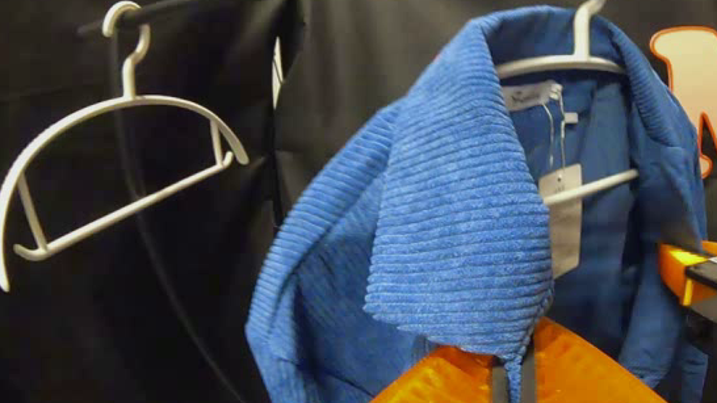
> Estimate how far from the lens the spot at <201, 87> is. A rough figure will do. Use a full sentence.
Along the camera's viewing axis, the spot at <201, 87> is 68 cm out.
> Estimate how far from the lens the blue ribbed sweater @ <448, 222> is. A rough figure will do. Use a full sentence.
Along the camera's viewing axis, the blue ribbed sweater @ <448, 222> is 12 cm out.
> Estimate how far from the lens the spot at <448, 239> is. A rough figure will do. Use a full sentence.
Along the camera's viewing axis, the spot at <448, 239> is 12 cm out.
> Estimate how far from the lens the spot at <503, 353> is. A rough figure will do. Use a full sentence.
Along the camera's viewing axis, the spot at <503, 353> is 11 cm out.
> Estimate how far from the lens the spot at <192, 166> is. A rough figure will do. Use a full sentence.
Along the camera's viewing axis, the spot at <192, 166> is 72 cm out.
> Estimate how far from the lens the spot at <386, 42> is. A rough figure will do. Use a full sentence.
Along the camera's viewing axis, the spot at <386, 42> is 74 cm out.
